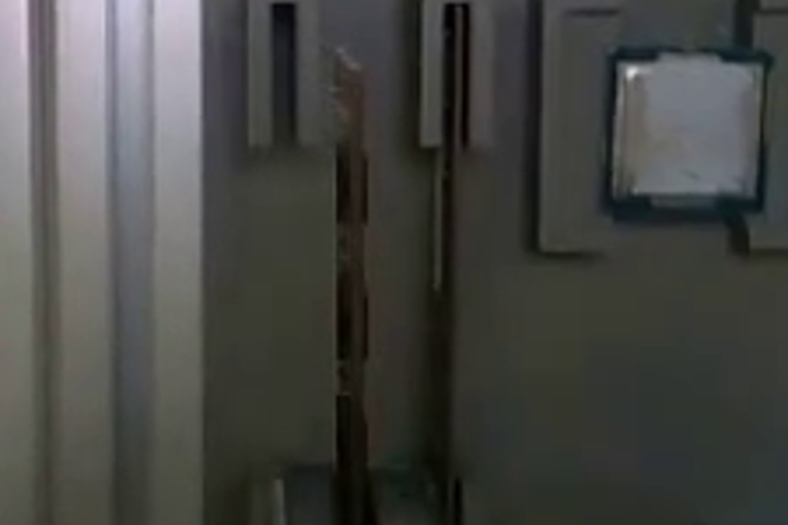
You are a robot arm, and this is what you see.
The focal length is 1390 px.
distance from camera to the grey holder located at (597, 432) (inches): 12
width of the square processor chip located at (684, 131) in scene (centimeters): 3
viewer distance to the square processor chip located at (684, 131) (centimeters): 30
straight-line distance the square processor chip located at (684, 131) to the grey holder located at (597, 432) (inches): 3
